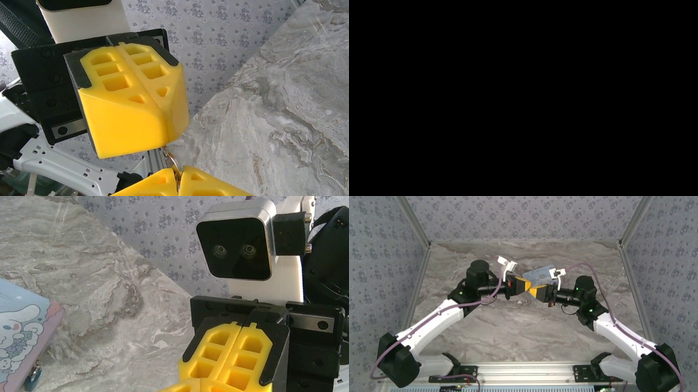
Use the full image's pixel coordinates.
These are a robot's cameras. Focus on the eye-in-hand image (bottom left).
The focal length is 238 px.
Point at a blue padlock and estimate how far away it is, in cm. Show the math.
Pixel: (33, 376)
Endpoints: (26, 391), (39, 366)
Size in pixels = sqrt((39 - 26)**2 + (391 - 366)**2) = 28 px
Physical size ~ 3.6 cm
Distance from the camera = focal length * physical size / size in pixels = 238 * 3.6 / 28 = 30.6 cm
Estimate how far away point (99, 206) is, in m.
0.71
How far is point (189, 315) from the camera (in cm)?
64.3
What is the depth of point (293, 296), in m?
0.13
